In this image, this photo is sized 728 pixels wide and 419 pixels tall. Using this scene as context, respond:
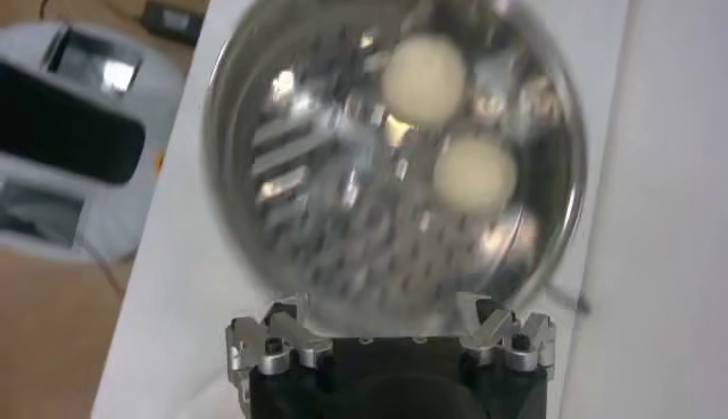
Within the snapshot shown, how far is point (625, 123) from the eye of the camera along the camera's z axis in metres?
0.560

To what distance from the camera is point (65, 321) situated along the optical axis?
110.5 cm

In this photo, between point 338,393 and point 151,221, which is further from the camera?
point 151,221

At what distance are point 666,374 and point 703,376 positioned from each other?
0.117 feet

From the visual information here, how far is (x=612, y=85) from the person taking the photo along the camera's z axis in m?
0.565

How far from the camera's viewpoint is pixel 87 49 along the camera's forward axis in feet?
2.985

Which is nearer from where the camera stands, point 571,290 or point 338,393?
point 338,393

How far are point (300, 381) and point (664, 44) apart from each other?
0.680 metres

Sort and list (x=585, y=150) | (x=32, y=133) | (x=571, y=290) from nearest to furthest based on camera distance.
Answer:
1. (x=585, y=150)
2. (x=571, y=290)
3. (x=32, y=133)

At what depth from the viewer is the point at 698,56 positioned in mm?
494

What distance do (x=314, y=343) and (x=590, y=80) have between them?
23.55 inches

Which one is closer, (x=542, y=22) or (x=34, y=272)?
(x=542, y=22)

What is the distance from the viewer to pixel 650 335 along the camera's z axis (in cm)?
48.9

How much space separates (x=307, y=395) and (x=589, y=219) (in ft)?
1.777

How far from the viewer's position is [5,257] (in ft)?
3.561

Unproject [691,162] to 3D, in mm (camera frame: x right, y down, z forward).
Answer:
(426, -71, 487)

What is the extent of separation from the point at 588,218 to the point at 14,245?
48.24 inches

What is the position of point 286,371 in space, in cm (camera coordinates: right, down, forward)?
(-3.1, 5.9, 14.3)

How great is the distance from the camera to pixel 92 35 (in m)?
0.912

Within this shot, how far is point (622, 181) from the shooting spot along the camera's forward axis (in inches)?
21.40

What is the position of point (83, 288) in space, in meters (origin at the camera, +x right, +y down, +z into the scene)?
(-0.854, 0.217, 1.118)

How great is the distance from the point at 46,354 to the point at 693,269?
1.536 meters

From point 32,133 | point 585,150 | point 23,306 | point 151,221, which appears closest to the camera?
point 585,150
